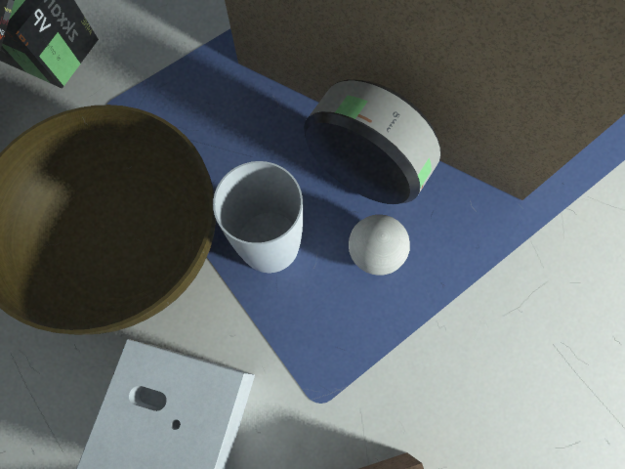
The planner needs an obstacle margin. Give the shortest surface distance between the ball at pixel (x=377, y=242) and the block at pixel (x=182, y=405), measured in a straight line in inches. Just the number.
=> 3.7
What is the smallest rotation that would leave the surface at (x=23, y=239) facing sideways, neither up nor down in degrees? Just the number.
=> 38
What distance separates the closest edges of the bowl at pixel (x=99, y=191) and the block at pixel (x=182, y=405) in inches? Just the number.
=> 0.3
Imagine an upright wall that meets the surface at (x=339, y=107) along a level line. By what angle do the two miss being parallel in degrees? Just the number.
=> 60
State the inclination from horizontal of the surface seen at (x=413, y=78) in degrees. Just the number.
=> 90
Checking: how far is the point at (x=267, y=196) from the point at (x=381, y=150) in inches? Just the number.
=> 3.2
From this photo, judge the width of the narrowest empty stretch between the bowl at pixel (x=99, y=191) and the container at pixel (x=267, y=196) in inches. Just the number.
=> 0.2
